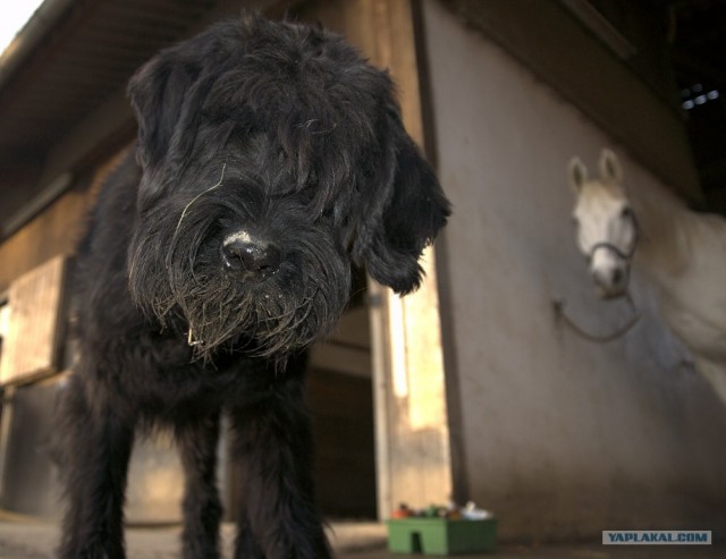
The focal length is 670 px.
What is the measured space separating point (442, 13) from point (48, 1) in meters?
2.82

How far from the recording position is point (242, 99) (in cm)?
138

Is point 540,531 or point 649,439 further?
point 649,439

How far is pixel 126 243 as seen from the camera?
166 cm

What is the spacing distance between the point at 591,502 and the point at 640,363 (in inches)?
67.2

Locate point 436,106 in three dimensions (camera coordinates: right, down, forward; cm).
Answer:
(49, -116, 449)

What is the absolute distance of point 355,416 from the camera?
328 inches

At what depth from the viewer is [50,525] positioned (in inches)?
207

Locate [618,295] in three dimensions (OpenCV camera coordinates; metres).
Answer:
(1.68, 0.10, 4.42)

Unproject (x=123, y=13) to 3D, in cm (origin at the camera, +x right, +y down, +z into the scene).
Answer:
(-189, -210, 530)

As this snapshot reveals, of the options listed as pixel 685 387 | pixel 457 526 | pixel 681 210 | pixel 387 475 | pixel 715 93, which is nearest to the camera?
pixel 457 526

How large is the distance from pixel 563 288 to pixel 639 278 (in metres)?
1.35

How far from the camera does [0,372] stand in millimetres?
7199

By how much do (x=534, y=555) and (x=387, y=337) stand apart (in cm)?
160

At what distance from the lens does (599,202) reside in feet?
14.5

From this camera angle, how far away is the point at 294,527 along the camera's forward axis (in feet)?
5.85

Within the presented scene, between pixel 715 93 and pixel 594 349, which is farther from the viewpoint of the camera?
pixel 715 93

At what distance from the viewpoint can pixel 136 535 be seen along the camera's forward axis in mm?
4133

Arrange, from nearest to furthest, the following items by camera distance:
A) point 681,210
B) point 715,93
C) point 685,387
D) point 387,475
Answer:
point 387,475, point 681,210, point 685,387, point 715,93

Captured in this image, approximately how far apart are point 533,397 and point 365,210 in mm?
3375

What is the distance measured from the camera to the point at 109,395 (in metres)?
1.72

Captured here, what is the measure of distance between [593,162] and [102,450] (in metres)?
5.45
